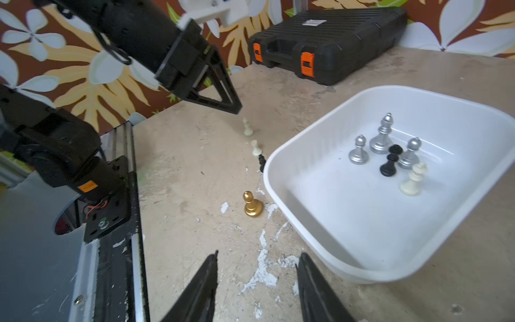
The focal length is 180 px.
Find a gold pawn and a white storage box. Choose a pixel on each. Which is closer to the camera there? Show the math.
Gold pawn: at (252, 204), depth ≈ 24.9 cm
White storage box: at (362, 222), depth ≈ 21.2 cm
Comparison: 21.2 < 24.9
Closer: white storage box
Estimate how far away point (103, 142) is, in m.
0.539
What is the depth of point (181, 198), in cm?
31.3
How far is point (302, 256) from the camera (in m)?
0.090
